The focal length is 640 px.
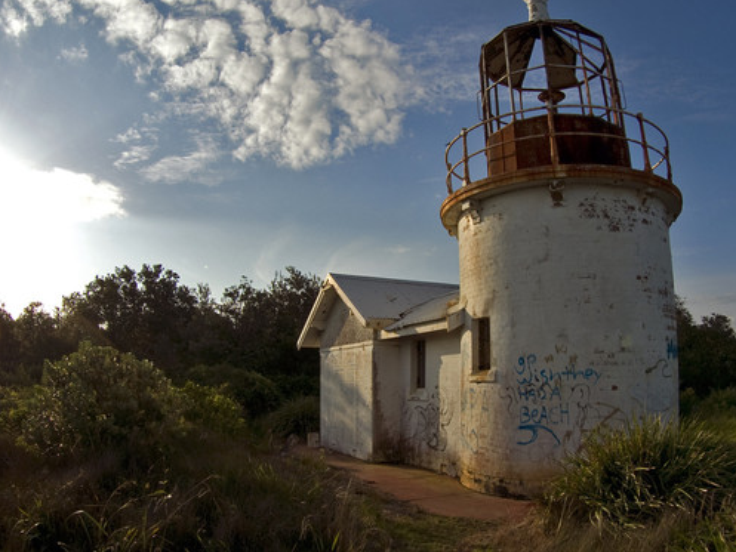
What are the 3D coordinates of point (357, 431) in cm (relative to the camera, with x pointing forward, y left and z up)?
(1588, 27, -385)

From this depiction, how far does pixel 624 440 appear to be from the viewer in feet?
24.4

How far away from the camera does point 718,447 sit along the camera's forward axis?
7.46 metres

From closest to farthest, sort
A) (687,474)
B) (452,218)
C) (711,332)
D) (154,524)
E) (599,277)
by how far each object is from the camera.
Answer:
(154,524), (687,474), (599,277), (452,218), (711,332)

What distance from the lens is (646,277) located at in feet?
34.0

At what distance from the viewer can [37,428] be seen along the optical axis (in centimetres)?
729

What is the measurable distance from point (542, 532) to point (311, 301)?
23.6 meters

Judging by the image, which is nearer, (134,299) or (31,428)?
(31,428)

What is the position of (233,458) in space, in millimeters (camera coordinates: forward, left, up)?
(7685, 1632, -2201)

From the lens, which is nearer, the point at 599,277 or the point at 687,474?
the point at 687,474

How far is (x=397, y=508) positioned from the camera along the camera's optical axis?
29.7 feet

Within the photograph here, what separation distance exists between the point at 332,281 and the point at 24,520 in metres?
12.6

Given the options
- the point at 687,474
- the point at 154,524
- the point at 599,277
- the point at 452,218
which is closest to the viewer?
the point at 154,524

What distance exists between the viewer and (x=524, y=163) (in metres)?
11.1

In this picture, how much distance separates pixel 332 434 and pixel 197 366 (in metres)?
8.44

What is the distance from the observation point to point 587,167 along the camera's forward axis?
1007 centimetres

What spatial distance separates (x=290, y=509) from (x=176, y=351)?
76.1 ft

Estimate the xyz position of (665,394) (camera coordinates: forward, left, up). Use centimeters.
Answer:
(1019, -460, -184)

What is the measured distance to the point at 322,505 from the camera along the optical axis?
20.5 ft

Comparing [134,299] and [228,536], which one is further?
[134,299]

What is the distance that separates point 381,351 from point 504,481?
213 inches

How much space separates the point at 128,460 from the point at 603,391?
6.81 metres

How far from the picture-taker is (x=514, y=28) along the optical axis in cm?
1180
